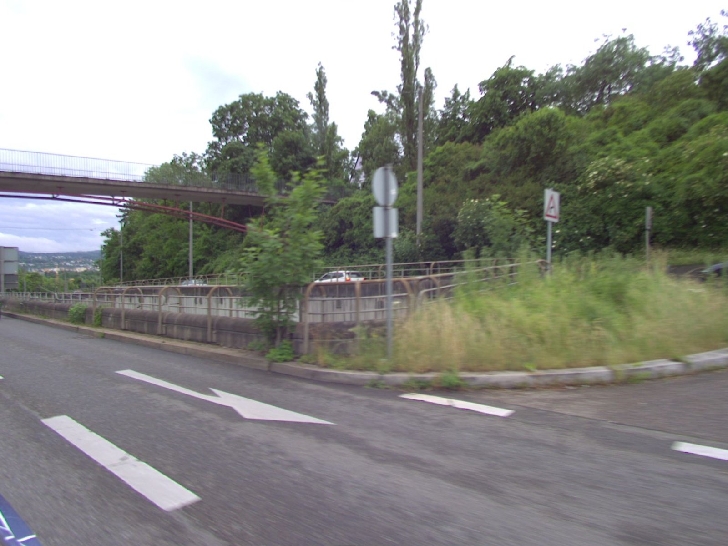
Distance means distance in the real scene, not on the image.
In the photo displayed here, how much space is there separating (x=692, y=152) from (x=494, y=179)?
1030 centimetres

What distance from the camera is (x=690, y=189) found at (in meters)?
19.2

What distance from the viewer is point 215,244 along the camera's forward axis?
172ft

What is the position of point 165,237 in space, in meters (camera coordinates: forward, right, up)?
(62.63, -27.80, 4.77)

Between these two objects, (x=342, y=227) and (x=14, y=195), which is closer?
(x=14, y=195)

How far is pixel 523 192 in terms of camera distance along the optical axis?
24239 mm

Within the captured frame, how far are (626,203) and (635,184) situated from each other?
3.68 feet

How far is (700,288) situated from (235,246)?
47.7 meters

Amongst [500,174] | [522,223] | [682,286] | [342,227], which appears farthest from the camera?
[342,227]

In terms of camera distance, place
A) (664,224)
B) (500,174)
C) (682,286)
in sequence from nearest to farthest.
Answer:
(682,286) → (664,224) → (500,174)

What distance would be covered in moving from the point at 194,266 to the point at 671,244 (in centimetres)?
4815

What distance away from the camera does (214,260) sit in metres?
51.5

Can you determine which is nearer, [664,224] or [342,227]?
[664,224]

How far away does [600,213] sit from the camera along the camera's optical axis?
2169 centimetres

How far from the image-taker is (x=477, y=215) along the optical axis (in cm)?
2440

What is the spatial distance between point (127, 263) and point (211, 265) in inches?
1187

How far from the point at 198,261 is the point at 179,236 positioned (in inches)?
205

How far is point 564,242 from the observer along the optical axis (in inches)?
868

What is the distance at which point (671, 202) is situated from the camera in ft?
67.6

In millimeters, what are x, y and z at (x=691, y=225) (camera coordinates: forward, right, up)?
(19745, 13925, 1973)

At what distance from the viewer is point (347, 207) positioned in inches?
1305

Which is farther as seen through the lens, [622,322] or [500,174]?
[500,174]

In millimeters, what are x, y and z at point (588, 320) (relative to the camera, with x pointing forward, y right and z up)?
(6883, 3346, -691)
